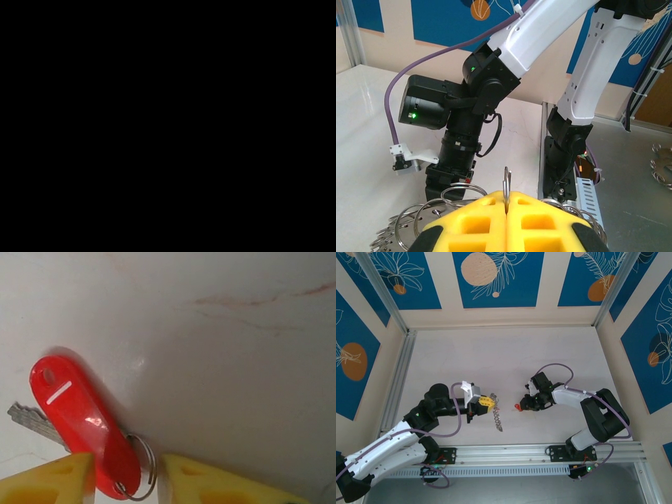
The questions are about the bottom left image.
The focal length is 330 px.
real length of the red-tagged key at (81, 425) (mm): 48
